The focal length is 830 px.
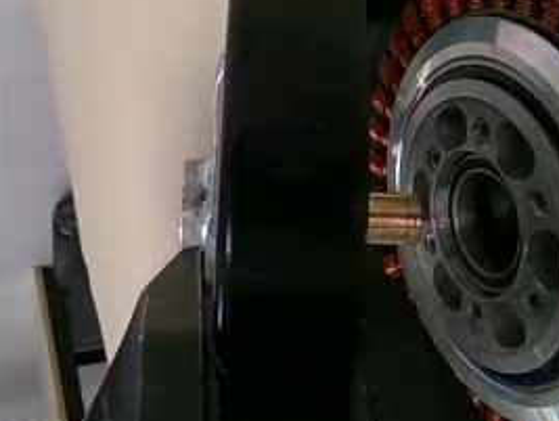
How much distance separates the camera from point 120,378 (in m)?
0.075

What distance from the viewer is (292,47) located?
0.081m

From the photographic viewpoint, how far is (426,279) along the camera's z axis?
143 millimetres

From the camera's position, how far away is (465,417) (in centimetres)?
7.2

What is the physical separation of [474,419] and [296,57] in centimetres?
3.6

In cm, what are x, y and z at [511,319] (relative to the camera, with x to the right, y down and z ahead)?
(3.3, 1.6, 12.7)

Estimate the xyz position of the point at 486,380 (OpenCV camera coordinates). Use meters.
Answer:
(0.031, 0.026, 0.134)

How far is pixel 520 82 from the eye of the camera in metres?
0.118

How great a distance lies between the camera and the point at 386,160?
0.511 feet

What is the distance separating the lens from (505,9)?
12.0cm

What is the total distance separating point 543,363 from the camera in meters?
0.122

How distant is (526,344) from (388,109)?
1.91 inches

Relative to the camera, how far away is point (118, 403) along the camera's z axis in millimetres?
72

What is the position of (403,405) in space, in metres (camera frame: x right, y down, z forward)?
(0.010, 0.016, 0.072)

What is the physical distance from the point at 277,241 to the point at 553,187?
0.172 feet
